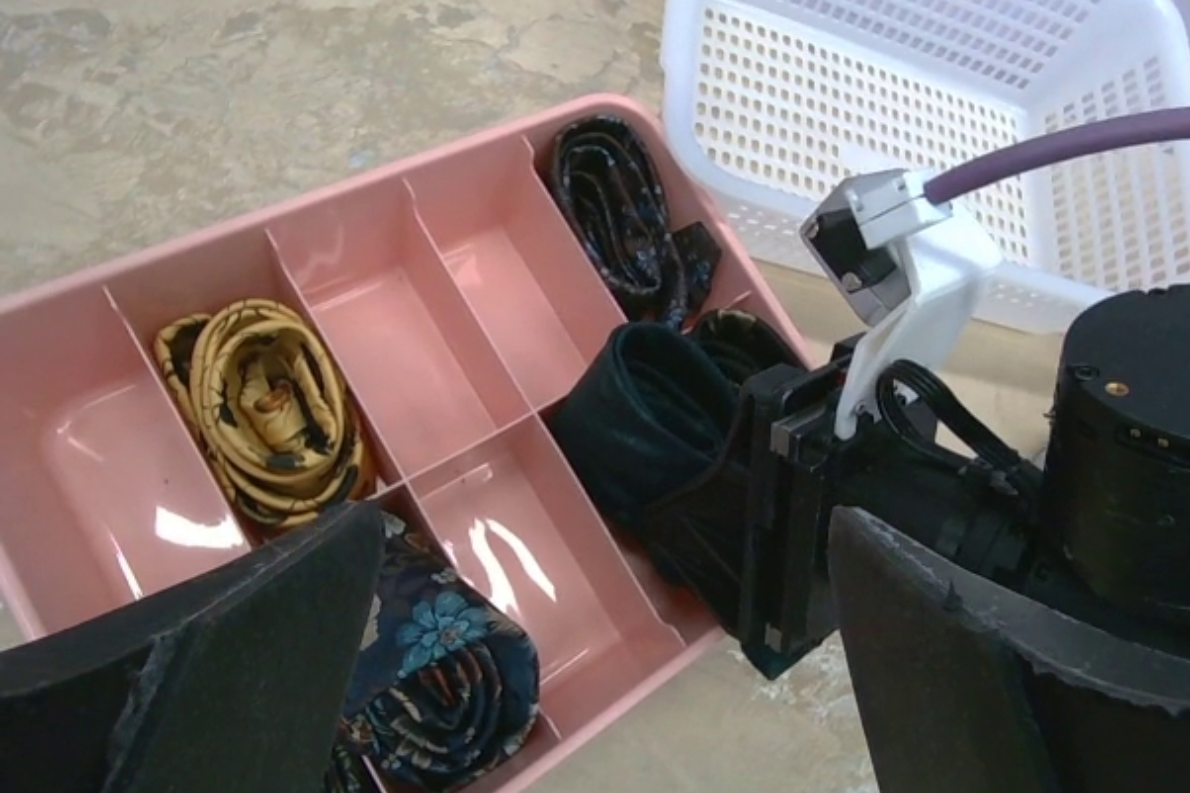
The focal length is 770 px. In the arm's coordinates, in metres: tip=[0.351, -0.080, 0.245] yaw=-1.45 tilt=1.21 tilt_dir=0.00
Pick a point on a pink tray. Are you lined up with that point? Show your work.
Pink tray: at (80, 451)
Spot straight below the gripper: (475, 614)
Gap right in the image ≈ -0.172 m
Gap up in the image ≈ 0.062 m
Image right, in the arm's axes = (cos(yaw), sin(yaw)) = (cos(-1.45), sin(-1.45)) = (0.121, -0.993)
Image up, in the arm's axes = (-sin(yaw), cos(yaw)) = (0.993, 0.121)
Move = gap right · image right + gap up · image up = -0.172 · (0.121, -0.993) + 0.062 · (0.993, 0.121) = (0.041, 0.178) m
New position = tip + move = (0.351, -0.080) + (0.041, 0.178) = (0.392, 0.098) m
Distance to move = √(0.041² + 0.178²) = 0.183 m
Lined up (within 0.02 m)? 0.183 ≥ 0.02, so no
